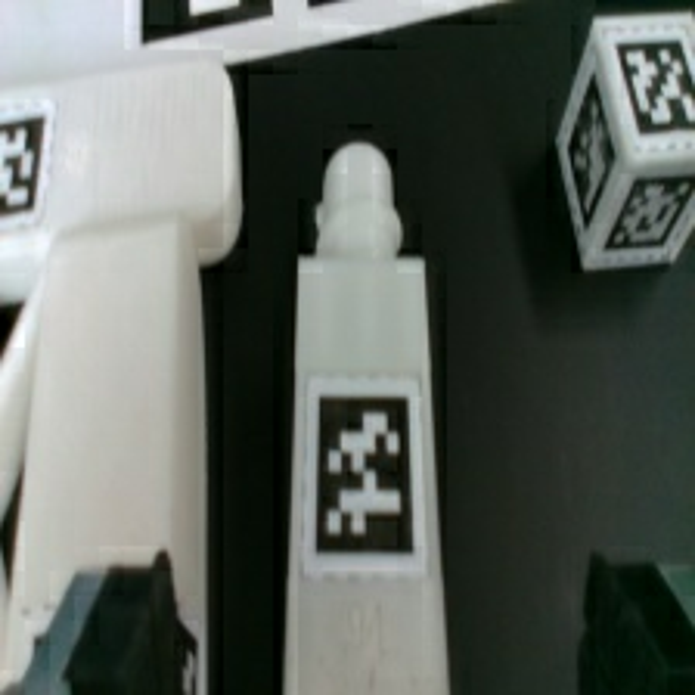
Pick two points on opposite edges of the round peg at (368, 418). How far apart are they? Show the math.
Real span ≈ 2.9 cm
Edges: (296, 418), (432, 418)
Apparent span = 432 - 296 = 136 px
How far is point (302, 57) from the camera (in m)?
0.178
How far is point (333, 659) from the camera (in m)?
0.091
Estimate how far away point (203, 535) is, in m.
0.123
